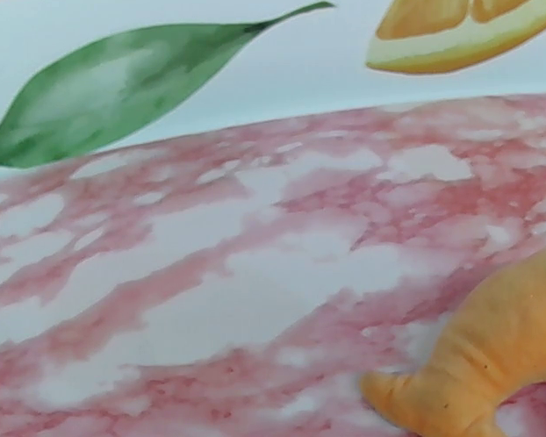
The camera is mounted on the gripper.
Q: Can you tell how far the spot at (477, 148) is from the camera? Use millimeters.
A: approximately 342 mm
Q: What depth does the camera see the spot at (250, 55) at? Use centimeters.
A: approximately 41.0 cm
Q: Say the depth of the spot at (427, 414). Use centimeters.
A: approximately 18.6 cm
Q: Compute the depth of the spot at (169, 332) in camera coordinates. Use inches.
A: approximately 10.0 in
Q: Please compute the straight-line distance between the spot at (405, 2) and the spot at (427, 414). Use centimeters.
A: approximately 30.1 cm
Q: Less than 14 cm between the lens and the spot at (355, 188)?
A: no
